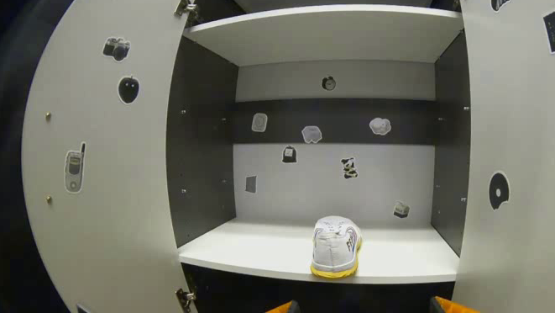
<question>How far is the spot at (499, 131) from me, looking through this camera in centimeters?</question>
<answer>20.3 cm</answer>
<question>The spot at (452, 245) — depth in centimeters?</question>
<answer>36.4 cm</answer>
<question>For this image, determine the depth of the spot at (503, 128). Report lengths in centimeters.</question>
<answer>19.3 cm</answer>
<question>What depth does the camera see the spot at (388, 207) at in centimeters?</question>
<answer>57.9 cm</answer>
